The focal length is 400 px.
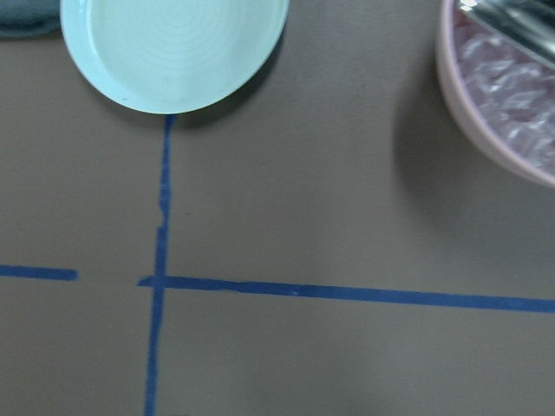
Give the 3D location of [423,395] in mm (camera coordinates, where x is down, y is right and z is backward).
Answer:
(148, 113, -313)

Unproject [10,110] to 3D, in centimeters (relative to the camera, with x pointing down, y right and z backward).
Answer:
(-8.5, -23.5, -35.1)

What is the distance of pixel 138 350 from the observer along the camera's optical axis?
13.16 inches

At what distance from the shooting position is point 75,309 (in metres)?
0.341

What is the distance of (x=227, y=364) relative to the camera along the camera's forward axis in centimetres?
32.7

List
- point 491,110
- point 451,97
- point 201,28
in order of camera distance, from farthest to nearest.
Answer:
point 201,28 → point 491,110 → point 451,97

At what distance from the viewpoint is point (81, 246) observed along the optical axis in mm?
342

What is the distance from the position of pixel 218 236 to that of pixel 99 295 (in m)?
0.115

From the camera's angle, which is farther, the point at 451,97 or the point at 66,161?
the point at 66,161

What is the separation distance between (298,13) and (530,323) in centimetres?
30.4

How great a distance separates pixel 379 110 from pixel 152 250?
21.8 centimetres

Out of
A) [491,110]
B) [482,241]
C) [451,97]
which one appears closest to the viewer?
[451,97]

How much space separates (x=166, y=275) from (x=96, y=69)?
0.180 m

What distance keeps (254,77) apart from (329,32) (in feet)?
0.231

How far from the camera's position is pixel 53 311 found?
1.127ft

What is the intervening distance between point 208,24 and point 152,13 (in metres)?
0.050

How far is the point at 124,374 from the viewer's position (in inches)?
13.20

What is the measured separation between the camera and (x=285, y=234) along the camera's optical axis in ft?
1.065

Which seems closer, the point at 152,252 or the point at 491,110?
the point at 491,110

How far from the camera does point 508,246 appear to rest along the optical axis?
30.8 cm

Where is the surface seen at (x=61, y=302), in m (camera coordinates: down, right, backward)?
(0.082, -0.186, -0.343)

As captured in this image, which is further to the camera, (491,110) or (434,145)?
(434,145)

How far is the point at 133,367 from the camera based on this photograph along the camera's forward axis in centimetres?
33.4
